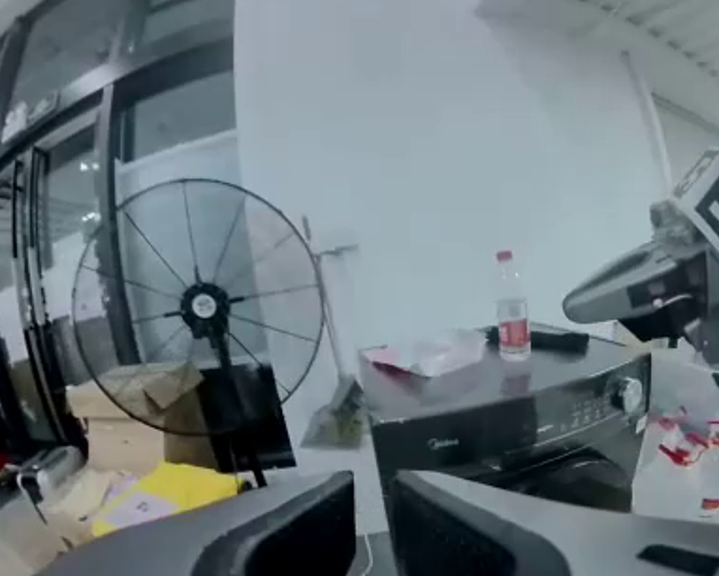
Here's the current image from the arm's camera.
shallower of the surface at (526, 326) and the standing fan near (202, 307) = The surface at (526, 326)
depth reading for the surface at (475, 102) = 113.0 cm
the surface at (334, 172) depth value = 111.1 cm
